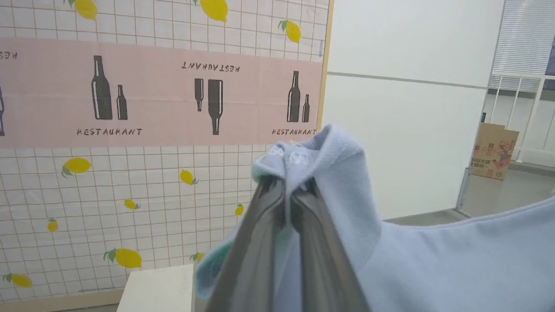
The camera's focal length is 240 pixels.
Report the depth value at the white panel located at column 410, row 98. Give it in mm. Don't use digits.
one thousand one hundred ninety-nine millimetres

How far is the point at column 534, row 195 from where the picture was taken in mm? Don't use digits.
two thousand fifty-two millimetres

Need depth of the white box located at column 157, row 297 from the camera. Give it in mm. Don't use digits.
seven hundred ninety-two millimetres

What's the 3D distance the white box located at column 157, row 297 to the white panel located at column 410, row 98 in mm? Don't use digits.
one thousand three hundred seventy-five millimetres

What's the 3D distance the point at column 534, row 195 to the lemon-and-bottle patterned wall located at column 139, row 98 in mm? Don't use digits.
three thousand one hundred two millimetres

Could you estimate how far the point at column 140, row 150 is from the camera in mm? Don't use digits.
seven hundred fifty millimetres

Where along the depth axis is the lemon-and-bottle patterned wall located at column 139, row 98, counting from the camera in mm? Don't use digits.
seven hundred four millimetres

